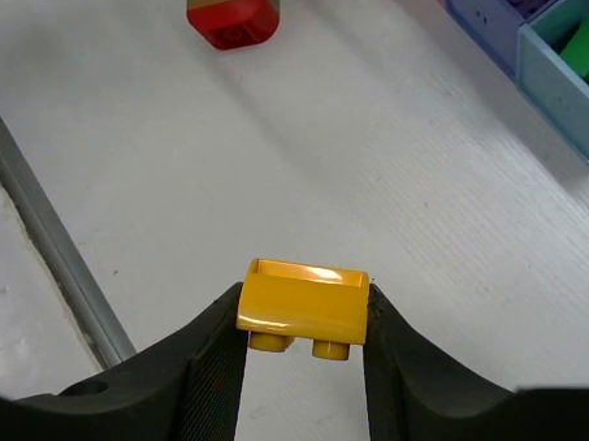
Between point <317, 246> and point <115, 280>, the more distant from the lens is point <115, 280>.
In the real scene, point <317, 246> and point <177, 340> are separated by 259 millimeters, point to point.
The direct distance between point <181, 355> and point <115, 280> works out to 349 millimeters.
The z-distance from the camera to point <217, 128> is 405 millimeters.
